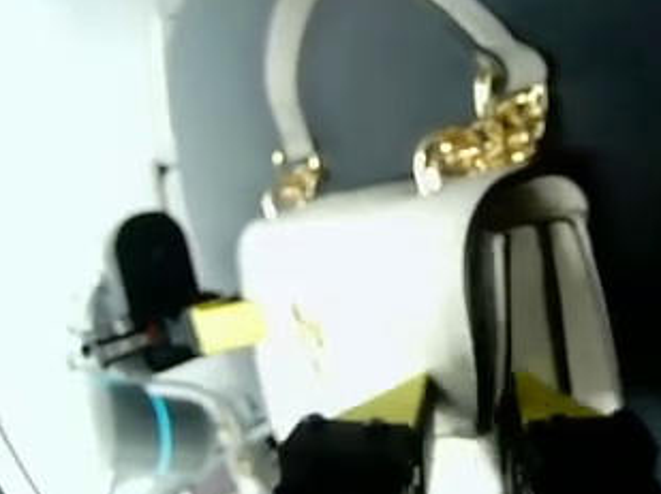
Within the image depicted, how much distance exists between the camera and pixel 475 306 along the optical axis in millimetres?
100

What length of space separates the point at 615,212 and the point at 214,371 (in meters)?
2.830

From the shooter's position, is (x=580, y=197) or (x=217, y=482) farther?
(x=217, y=482)

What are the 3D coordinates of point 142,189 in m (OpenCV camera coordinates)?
(-1.083, -0.289, 2.412)

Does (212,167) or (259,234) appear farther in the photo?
(212,167)

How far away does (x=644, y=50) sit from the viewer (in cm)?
7.6

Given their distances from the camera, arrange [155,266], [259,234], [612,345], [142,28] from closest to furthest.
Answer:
[612,345], [259,234], [155,266], [142,28]

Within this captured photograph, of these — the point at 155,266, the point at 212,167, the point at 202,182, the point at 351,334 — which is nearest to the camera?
the point at 351,334

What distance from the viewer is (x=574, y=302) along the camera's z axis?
0.102m

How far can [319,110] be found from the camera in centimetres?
23.1

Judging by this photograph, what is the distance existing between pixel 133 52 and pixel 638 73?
2.767m

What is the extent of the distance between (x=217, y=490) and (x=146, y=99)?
2.513 m

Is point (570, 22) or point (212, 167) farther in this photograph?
point (212, 167)

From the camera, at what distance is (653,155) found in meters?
0.082

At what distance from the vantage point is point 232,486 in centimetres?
286.9

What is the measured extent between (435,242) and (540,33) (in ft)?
0.205

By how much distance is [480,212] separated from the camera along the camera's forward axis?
9.8 cm

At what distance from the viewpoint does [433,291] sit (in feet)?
0.349

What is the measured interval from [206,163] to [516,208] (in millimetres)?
534

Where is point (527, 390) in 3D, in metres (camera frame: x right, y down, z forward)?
(0.042, 0.033, 0.091)

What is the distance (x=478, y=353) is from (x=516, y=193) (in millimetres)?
40

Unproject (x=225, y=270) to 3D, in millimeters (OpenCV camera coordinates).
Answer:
(-150, 34, 634)

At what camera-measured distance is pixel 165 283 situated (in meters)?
0.331
